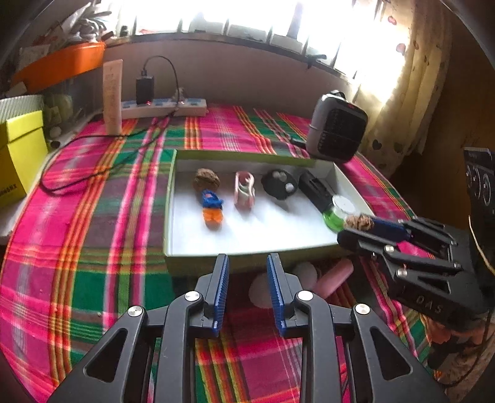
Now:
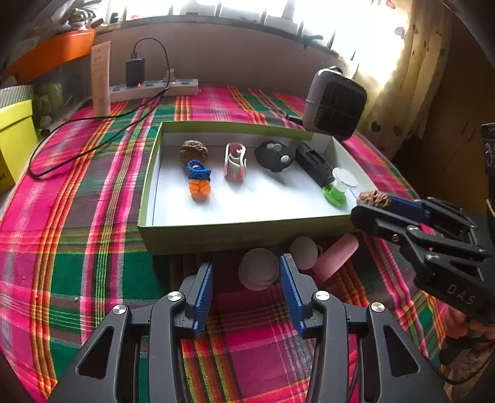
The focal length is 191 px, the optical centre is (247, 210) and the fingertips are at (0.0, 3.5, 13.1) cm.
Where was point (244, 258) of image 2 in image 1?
[254, 282]
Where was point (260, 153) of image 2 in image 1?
[266, 182]
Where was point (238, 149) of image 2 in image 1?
[247, 178]
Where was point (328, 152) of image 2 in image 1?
[329, 178]
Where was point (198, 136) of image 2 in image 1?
[210, 164]
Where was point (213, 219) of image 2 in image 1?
[226, 246]
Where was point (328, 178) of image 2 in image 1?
[329, 205]
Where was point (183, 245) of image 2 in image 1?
[201, 270]
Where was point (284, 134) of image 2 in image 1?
[289, 162]
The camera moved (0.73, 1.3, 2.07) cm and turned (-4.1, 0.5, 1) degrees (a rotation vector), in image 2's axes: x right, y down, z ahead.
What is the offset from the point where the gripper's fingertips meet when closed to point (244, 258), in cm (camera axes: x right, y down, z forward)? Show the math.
Match in image 1: (254, 282)
Lens distortion: small
Without the rotation = (254, 282) rotated by (4.1, -0.5, -1) degrees = (253, 267)
Shift in x = 253 − 244 = 9 px, too small to triangulate
Estimated depth ≈ 12.6 cm
Right of the camera = (x − centre x) × depth / focal length = (244 − 247) × 12.6 / 191 = -0.2 cm
Down from the camera = (y − centre y) × depth / focal length = (258 − 210) × 12.6 / 191 = 3.2 cm
From the fingertips = (right, down, depth) − fingertips = (-0.2, 3.2, 12.6) − (0.0, 3.5, 13.1) = (-0.2, -0.3, -0.5) cm
Between the fingers? yes
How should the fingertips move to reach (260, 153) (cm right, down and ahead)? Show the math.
Match in image 1: (266, 182)
Lens distortion: small
Without the rotation = (266, 182) rotated by (4.1, -0.5, -1) degrees = (264, 168)
Shift in y = 168 − 153 = 15 px
Pixels from centre = 168 − 210 = -42 px
Depth = (focal length × move down − pixels from centre × move ahead) / shift = (191 × 1.3 − (-42) × 2.07) / 15 = (248.3 − (-86.94)) / 15 = 335.24 / 15 = 22.3 cm
Right of the camera = (x − centre x) × depth / focal length = (260 − 247) × 22.3 / 191 = 1.5 cm
Down from the camera = (y − centre y) × depth / focal length = (153 − 210) × 22.3 / 191 = -6.7 cm
From the fingertips = (right, down, depth) − fingertips = (1.5, -6.7, 22.3) − (0.0, 3.5, 13.1) = (1.5, -10.2, 9.2) cm
Between the fingers? no
